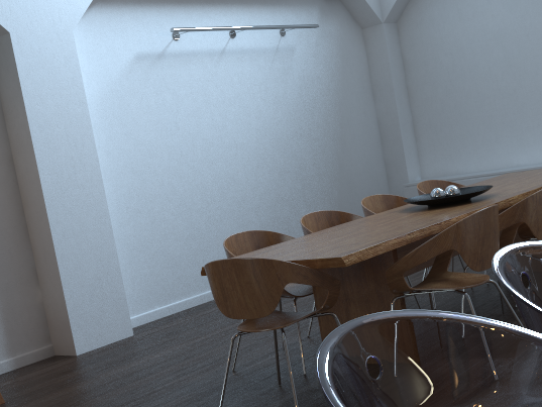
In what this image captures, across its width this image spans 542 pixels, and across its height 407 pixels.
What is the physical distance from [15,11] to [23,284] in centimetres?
211

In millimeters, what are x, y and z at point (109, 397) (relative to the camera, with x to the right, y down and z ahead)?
(-996, 1195, 5450)

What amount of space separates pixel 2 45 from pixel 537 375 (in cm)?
617

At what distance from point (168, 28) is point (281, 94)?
5.43 ft

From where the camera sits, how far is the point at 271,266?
427 cm

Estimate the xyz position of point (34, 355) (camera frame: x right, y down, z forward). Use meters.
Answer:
(-1.88, 1.21, 7.03)

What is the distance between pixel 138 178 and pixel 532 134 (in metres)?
4.62

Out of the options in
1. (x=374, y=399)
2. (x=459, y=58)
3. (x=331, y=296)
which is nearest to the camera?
(x=374, y=399)

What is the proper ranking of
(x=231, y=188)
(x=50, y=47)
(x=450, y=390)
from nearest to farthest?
(x=450, y=390)
(x=50, y=47)
(x=231, y=188)

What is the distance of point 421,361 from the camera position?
1494 millimetres

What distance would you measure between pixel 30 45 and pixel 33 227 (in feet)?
4.64

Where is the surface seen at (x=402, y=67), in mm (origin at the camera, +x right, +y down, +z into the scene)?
(1590, -1649, 10991)

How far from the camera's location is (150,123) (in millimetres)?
8223

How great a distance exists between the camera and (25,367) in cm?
690

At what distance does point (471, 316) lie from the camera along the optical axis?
154 centimetres

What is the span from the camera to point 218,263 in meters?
4.38

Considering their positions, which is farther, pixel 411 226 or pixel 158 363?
pixel 158 363

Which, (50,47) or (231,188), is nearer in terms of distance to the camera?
(50,47)

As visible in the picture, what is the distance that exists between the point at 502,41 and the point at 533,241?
8614 mm

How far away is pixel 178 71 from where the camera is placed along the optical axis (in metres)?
8.55

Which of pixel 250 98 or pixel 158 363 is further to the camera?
pixel 250 98

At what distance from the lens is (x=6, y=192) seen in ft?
23.0

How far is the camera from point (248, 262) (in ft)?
14.1
